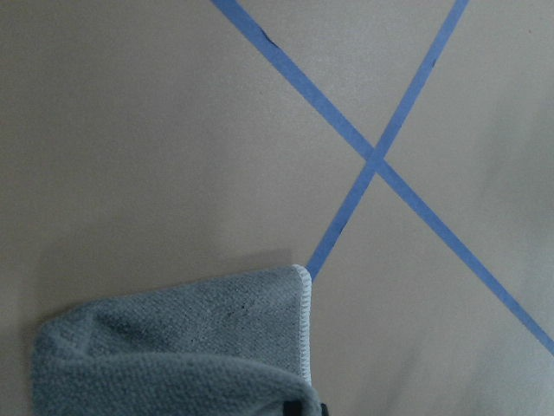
Estimate how far from the lens the towel at (172, 339) is. (Unit: inches)
Answer: 7.1 in.
The point at (111, 391) is how far from the camera? (Unit: inches)
Answer: 6.1 in.
For this image, is the camera closer to the point at (133, 357) or not, when compared with the point at (194, 211)? (Y/N)
Answer: Y.
